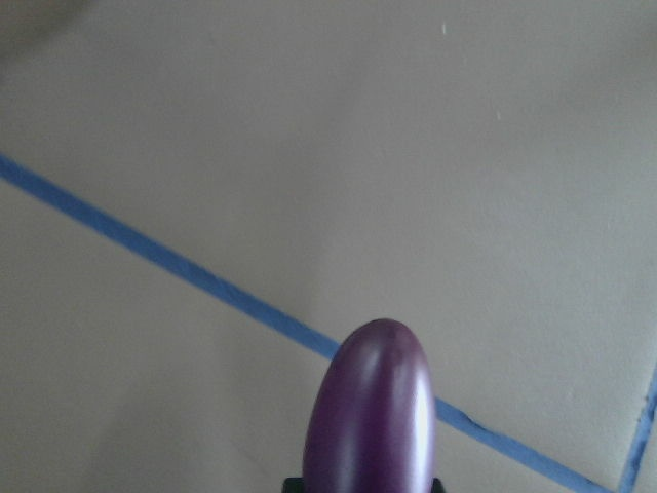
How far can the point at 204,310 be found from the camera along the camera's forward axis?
0.217 m

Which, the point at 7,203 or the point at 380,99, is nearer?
the point at 7,203

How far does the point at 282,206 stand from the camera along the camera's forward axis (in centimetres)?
22.8

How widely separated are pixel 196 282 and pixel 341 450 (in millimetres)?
107

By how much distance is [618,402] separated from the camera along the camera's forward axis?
0.258 metres

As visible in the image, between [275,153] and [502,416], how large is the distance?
17.4 centimetres

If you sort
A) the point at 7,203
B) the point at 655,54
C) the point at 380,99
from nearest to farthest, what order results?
the point at 7,203 < the point at 380,99 < the point at 655,54

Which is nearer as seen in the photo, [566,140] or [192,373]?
[192,373]

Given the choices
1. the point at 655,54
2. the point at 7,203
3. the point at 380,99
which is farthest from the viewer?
the point at 655,54

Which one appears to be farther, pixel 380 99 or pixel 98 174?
pixel 380 99

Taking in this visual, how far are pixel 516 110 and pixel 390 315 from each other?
13.2 centimetres

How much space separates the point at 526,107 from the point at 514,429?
0.563ft

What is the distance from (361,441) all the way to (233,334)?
95mm

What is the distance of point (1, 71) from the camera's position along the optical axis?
20.6 cm

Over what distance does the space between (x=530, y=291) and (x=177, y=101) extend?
201 mm

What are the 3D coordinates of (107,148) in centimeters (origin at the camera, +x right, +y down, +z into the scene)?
(-10.0, -4.5, 21.5)

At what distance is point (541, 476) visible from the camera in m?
0.245

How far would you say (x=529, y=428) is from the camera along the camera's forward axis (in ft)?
0.806

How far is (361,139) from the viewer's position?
23.9cm

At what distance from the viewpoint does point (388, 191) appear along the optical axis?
24.0cm

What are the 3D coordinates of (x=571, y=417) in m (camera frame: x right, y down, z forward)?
(0.128, 0.089, 0.251)

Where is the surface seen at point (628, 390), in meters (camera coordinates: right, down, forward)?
(0.164, 0.077, 0.260)

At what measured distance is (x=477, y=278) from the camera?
246 millimetres
